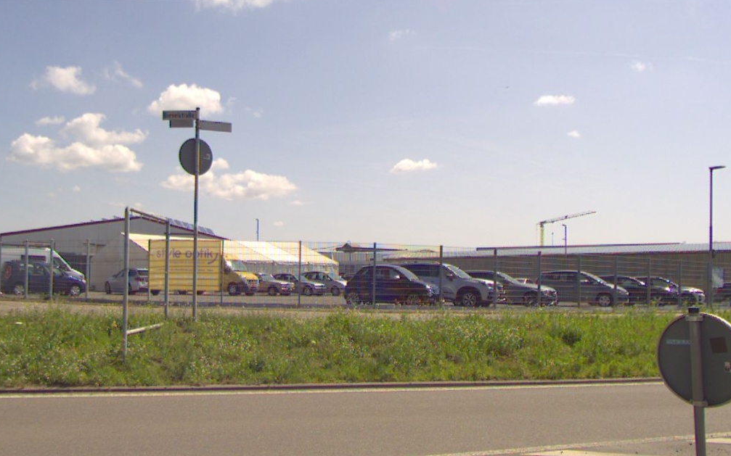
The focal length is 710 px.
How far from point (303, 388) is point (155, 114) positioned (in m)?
5.24

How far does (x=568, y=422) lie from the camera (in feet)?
25.6

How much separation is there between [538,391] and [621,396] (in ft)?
3.26

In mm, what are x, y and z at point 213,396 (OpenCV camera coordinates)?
(-1847, 1959, 8424)

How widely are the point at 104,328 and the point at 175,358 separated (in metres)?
1.85

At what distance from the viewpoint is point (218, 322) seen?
1120 cm

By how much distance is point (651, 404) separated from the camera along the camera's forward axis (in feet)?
29.6

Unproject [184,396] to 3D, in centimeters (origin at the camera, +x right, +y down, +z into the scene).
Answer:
(-211, 189, 803)

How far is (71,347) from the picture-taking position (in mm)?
9265

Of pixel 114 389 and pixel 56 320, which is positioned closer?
pixel 114 389

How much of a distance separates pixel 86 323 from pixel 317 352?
3.62 meters

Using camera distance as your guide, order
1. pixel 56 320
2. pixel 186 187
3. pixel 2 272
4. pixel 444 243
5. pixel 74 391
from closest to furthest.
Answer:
pixel 74 391
pixel 56 320
pixel 186 187
pixel 444 243
pixel 2 272

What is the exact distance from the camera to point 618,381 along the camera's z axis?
11.2 m

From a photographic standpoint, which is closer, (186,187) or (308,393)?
(308,393)

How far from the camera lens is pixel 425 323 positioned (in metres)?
12.0

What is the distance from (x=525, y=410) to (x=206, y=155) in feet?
21.2

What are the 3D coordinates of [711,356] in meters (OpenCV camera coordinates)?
(2.23, 0.81, 4.99)

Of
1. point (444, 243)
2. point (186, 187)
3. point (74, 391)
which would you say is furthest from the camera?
point (444, 243)

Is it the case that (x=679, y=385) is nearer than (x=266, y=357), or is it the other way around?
(x=679, y=385)

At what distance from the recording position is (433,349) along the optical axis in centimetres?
1112

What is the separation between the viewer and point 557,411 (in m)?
8.35

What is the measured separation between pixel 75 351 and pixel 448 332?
586cm

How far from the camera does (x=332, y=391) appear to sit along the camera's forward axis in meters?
8.95
